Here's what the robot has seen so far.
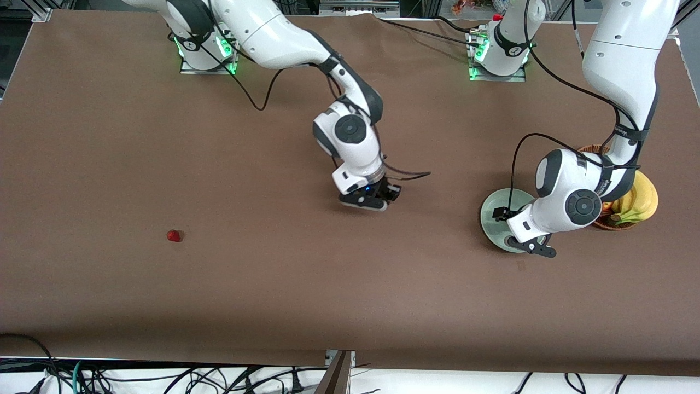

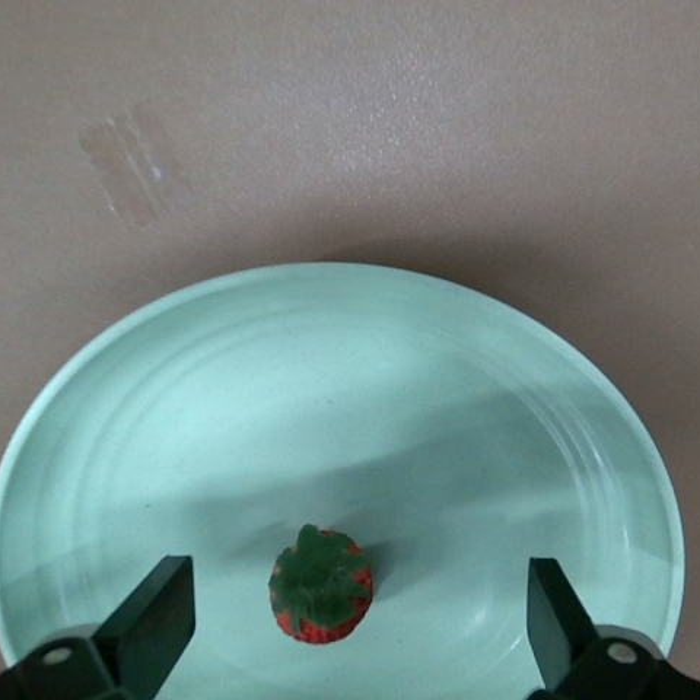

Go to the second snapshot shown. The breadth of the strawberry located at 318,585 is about 0.029 m.
